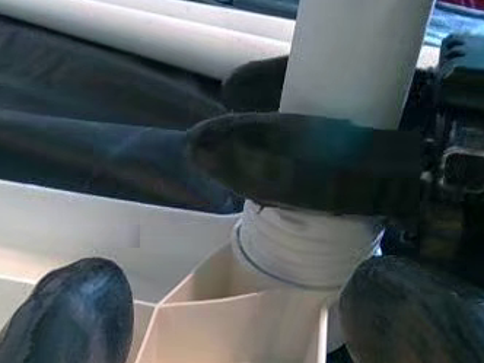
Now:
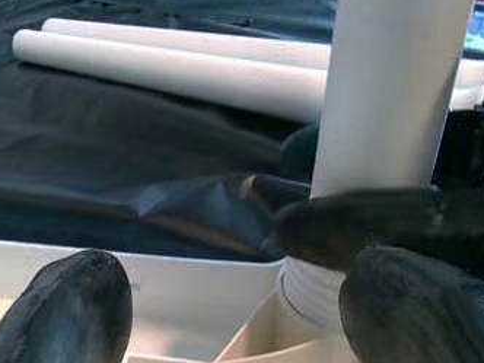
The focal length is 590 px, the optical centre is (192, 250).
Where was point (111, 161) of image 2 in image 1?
[76, 115]
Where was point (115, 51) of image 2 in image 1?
[92, 9]
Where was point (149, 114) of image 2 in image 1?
[121, 74]
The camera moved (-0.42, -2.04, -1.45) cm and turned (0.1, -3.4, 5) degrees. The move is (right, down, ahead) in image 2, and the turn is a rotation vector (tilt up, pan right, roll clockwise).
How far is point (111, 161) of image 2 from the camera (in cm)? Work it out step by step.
In image 1: (76, 115)
Lens distortion: small
Without the rotation = (76, 115) rotated by (-0.1, 3.4, -5) degrees = (101, 126)
Parallax in y = 126 − 161 = -35 px
Pixels from centre = 126 − 250 = -124 px
Depth = (focal length × move down − pixels from centre × move ahead) / parallax = (590 × (-2.04) − (-124) × (-1.45)) / (-35) = (-1203.6 − 179.8) / (-35) = -1383.4 / (-35) = 39.5 cm
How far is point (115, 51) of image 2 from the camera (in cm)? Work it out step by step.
In image 1: (92, 9)
Lens distortion: small
Without the rotation = (92, 9) rotated by (-0.1, 3.4, -5) degrees = (107, 20)
Parallax in y = 20 − 51 = -31 px
Pixels from centre = 20 − 250 = -230 px
Depth = (focal length × move down − pixels from centre × move ahead) / parallax = (590 × (-2.04) − (-230) × (-1.45)) / (-31) = (-1203.6 − 333.5) / (-31) = -1537.1 / (-31) = 49.6 cm
